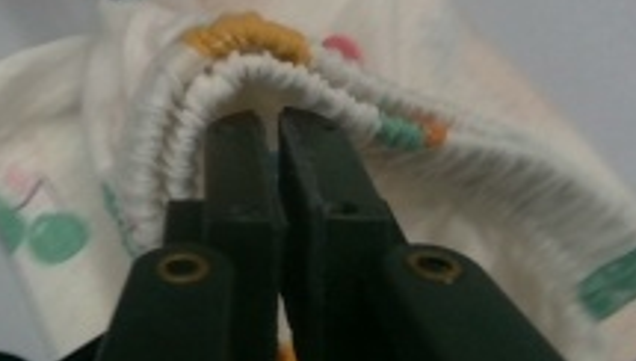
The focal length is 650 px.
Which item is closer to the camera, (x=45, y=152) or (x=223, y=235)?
(x=223, y=235)

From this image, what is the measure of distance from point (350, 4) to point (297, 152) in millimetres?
93

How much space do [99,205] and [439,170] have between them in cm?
8.8

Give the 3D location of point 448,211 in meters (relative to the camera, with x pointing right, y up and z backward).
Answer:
(0.027, -0.006, -0.143)

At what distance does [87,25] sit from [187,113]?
0.096 meters

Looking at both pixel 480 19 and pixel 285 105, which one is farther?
pixel 480 19

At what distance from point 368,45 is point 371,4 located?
0.013 m

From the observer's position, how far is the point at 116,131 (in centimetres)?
14.5

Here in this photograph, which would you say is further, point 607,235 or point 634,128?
point 634,128

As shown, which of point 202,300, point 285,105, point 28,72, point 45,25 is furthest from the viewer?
point 45,25

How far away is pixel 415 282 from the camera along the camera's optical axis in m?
0.071

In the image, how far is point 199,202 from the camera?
0.281 feet

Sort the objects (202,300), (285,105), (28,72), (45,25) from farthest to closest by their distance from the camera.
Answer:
(45,25) → (28,72) → (285,105) → (202,300)

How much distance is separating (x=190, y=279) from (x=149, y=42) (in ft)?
0.333

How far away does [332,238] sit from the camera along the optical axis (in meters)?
0.075

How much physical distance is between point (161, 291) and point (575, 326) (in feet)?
0.295

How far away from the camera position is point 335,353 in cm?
7.7

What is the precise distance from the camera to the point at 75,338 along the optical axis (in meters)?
0.153

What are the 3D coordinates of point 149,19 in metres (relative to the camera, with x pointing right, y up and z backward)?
(-0.044, 0.042, -0.160)

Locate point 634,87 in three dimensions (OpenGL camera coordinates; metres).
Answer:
(0.082, 0.025, -0.183)

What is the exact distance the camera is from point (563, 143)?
0.570ft

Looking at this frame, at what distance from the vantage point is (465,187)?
140 mm

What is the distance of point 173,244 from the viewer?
0.239 ft
